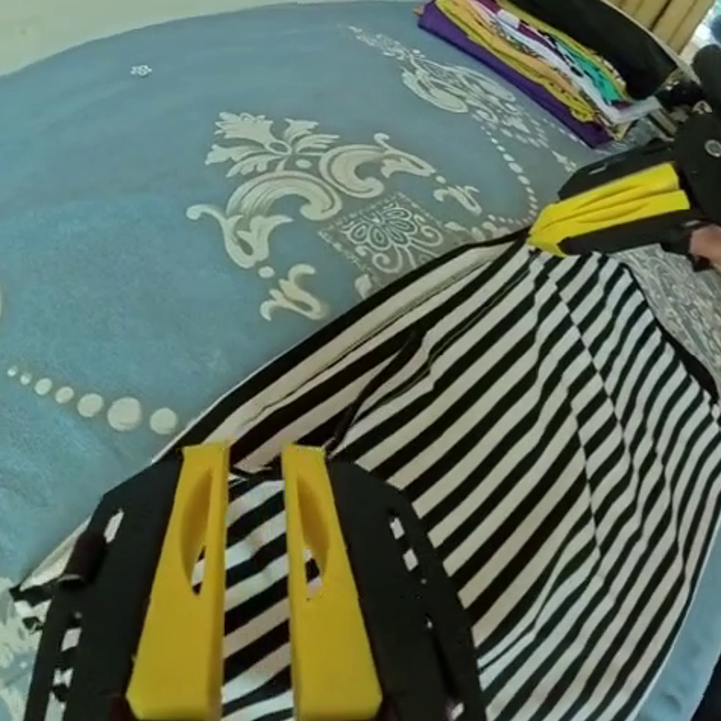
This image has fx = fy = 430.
Question: Of the surface at 457,512 and the surface at 283,286, which lies nearer to the camera?
(A) the surface at 457,512 (B) the surface at 283,286
Answer: A

Question: Estimate the camera's range to the surface at 0,184.
(A) 17.8 cm (B) 28.3 cm
Answer: B

Question: The surface at 378,398 vs the surface at 131,459: is the first one nearer the camera?
(A) Yes (B) No
Answer: B

Question: What is the distance between the camera and the surface at 9,281?
(A) 24.4 cm (B) 85.2 cm (C) 45.6 cm
Answer: A

Question: For the log: distance between the surface at 457,512 and the surface at 9,281?
(A) 8.8 cm (B) 17.7 cm (C) 35.5 cm (D) 4.4 cm
Answer: C

Question: How far is the surface at 131,459 to the surface at 459,434?
(A) 8.5 cm (B) 21.3 cm (C) 13.4 cm (D) 5.3 cm
Answer: B

Question: Estimate how far the surface at 378,398 lies from the surface at 283,286 in the physical scene.
(A) 7.0 cm (B) 10.9 cm
Answer: B

Question: Depth to the surface at 459,434, please.
(A) 13.9 cm (B) 29.1 cm (C) 6.6 cm
Answer: B

